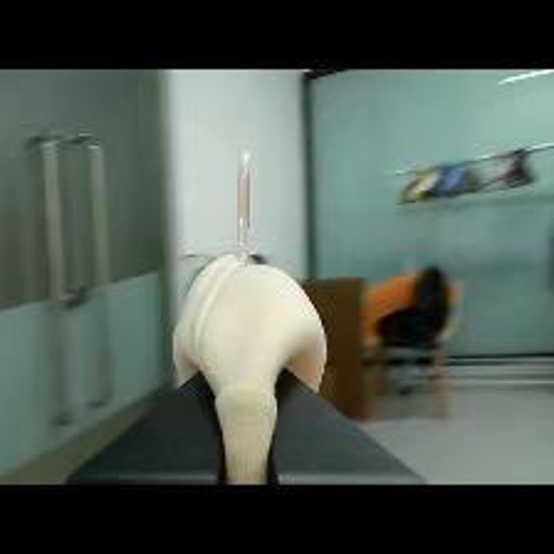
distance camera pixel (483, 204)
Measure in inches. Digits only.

101.5

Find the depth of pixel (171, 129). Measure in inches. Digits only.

81.5

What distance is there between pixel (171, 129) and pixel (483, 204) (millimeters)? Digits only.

1457

